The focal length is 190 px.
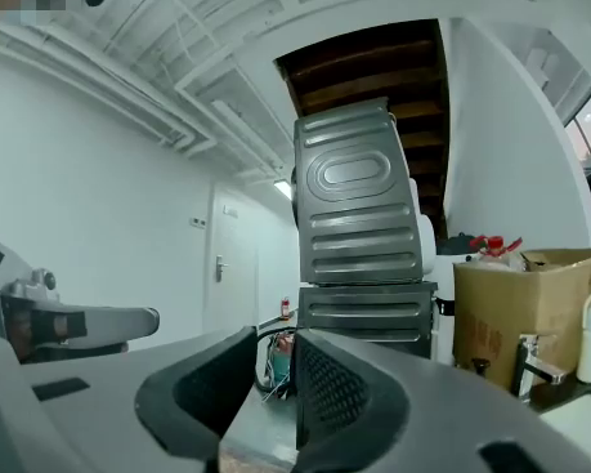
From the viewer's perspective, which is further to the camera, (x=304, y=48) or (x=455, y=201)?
(x=455, y=201)

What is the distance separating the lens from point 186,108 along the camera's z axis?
1.420m

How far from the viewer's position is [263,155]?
2225mm

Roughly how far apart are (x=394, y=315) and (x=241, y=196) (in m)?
2.577

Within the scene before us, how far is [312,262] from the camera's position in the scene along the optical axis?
0.787 m

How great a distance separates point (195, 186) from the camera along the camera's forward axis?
2.000 m

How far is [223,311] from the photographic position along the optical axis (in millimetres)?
2218

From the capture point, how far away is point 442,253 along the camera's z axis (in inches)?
45.03

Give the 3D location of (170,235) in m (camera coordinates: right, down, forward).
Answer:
(-1.217, -0.005, 1.676)

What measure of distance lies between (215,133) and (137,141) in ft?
2.603

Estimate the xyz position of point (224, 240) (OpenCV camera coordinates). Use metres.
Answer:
(-0.906, 0.054, 2.387)

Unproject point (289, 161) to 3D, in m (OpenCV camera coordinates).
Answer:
(-0.080, -1.056, 2.639)

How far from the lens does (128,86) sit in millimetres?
922

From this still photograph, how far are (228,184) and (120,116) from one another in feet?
5.088

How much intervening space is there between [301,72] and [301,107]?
0.282 metres

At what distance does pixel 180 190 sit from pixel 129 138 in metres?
0.728

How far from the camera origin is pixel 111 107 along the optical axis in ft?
3.516

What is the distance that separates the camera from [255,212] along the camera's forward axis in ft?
10.143

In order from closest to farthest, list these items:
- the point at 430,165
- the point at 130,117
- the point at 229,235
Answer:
the point at 130,117
the point at 430,165
the point at 229,235

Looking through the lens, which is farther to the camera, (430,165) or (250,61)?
(430,165)

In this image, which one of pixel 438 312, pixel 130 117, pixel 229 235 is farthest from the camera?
pixel 229 235

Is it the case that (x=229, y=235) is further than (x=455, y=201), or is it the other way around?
(x=229, y=235)

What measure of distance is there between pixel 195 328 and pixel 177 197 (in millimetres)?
1397
